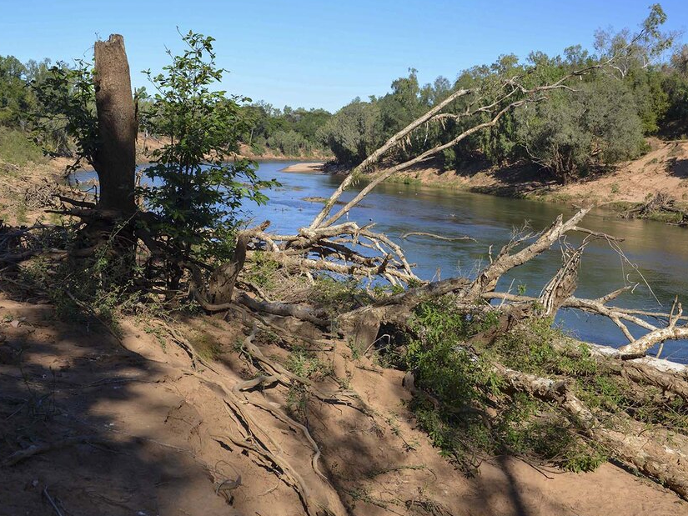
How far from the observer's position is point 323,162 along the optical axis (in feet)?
233

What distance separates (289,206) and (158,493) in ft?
72.6

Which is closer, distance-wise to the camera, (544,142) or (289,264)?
(289,264)

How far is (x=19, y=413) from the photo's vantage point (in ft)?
12.1

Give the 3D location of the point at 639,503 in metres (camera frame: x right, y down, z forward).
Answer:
(2.65, 2.20, 5.71)

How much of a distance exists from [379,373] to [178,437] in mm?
3179

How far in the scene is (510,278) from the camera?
15.8 m

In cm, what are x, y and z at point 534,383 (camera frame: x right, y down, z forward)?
(199, 132, 665)

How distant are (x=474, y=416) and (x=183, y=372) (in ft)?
9.94

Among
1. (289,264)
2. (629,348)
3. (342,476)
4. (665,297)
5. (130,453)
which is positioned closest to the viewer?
(130,453)

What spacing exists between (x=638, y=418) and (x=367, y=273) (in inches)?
171

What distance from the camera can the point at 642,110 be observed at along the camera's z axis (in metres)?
40.3

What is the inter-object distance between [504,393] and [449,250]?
1181 centimetres

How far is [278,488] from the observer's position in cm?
424

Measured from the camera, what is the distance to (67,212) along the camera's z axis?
20.8 ft

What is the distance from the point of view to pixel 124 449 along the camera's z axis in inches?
146

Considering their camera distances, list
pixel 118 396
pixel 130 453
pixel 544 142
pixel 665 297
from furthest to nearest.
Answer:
pixel 544 142 > pixel 665 297 > pixel 118 396 > pixel 130 453

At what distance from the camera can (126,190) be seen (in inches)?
259

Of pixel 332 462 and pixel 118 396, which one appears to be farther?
pixel 332 462

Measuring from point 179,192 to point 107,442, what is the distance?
3.27 m

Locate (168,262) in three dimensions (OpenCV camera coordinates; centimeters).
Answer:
(-185, 4, 676)

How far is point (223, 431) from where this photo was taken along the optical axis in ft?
14.8

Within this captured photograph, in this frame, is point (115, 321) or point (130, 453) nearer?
point (130, 453)
